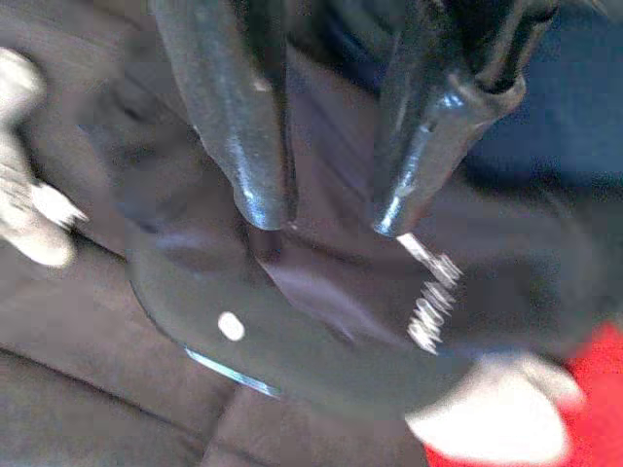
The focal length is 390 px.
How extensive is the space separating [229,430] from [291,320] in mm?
553

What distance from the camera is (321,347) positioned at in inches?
14.91

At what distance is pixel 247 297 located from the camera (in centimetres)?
38.2

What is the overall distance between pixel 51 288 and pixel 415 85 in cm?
88.1

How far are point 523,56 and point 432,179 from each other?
2.5 cm

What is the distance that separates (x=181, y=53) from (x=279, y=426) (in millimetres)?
875

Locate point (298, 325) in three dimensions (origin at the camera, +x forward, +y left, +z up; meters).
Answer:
(0.377, 0.014, -0.085)

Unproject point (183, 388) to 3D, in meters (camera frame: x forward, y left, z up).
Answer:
(0.808, 0.272, -0.318)

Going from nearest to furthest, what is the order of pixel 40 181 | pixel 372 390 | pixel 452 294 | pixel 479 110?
pixel 479 110
pixel 452 294
pixel 372 390
pixel 40 181

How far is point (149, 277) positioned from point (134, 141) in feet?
0.601

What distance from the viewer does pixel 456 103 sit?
0.202 ft

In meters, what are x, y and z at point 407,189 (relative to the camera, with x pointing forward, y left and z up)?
(0.080, -0.020, 0.010)

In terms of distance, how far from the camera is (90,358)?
0.769 meters

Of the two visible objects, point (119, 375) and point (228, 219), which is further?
point (119, 375)

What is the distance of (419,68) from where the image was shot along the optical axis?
0.213 feet

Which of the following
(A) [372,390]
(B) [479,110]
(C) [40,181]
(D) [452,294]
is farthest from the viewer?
(C) [40,181]

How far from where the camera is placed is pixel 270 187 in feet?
0.257

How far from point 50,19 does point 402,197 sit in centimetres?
71.2

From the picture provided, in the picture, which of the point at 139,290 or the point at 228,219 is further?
the point at 139,290

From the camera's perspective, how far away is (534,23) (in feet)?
0.180

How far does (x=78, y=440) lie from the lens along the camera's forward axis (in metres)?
0.738

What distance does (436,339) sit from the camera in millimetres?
249
